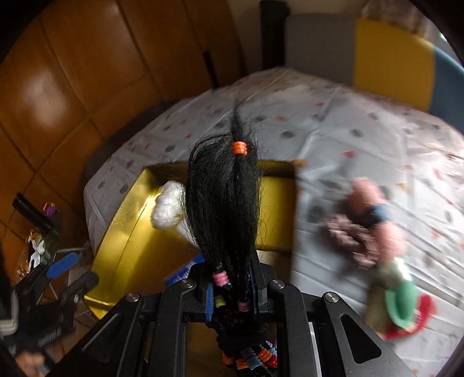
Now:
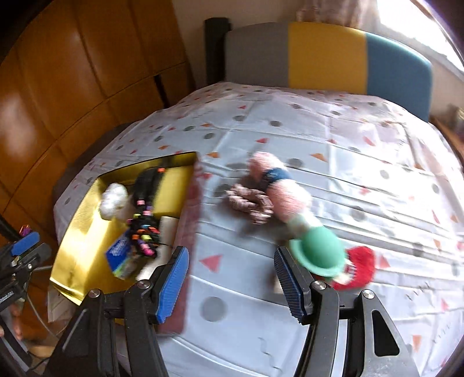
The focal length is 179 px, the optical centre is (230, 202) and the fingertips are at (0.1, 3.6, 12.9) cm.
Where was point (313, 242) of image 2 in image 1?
[405, 297]
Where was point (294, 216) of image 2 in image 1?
[391, 265]
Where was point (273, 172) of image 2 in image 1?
[377, 209]
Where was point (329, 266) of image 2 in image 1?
[406, 317]
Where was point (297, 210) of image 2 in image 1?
[394, 258]
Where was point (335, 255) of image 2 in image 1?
[412, 307]
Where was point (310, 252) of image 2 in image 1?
[399, 306]
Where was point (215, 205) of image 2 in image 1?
[310, 233]
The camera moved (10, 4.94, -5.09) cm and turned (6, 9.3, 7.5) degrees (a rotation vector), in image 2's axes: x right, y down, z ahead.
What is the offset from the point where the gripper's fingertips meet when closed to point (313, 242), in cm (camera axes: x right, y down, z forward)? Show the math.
Same point in image 1: (405, 297)
Lens distortion: too large to triangulate
Depth by eye ≈ 17.2 cm
Right of the camera ≈ 8.8 cm
Down from the camera ≈ 4.2 cm
Offset = (right, down, depth) - fingertips = (8.8, 4.2, 17.2) - (0.1, 3.6, 12.9) = (8.7, 0.6, 4.3) cm
Between the fingers? no
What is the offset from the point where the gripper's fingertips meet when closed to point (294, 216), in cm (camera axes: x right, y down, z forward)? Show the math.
Same point in image 1: (391, 265)
Lens distortion: too large to triangulate
Depth by eye ≈ 21.3 cm
Right of the camera ≈ 7.9 cm
Down from the camera ≈ 1.8 cm
Offset = (right, down, depth) - fingertips = (7.9, 1.8, 21.3) - (0.1, 3.6, 12.9) = (7.8, -1.8, 8.4) cm
Between the fingers? no
